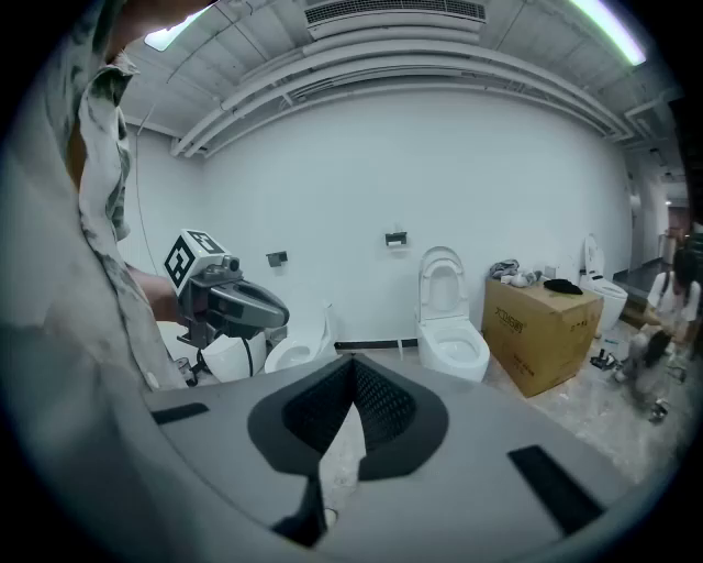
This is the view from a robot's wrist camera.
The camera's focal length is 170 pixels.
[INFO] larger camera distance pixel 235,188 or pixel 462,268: Pixel 235,188
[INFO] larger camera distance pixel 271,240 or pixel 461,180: Pixel 271,240
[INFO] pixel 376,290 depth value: 5.1ft
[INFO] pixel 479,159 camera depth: 3.7ft
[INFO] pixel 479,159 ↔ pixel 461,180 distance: 1.0ft
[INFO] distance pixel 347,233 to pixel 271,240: 2.7ft
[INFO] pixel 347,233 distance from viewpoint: 4.9ft
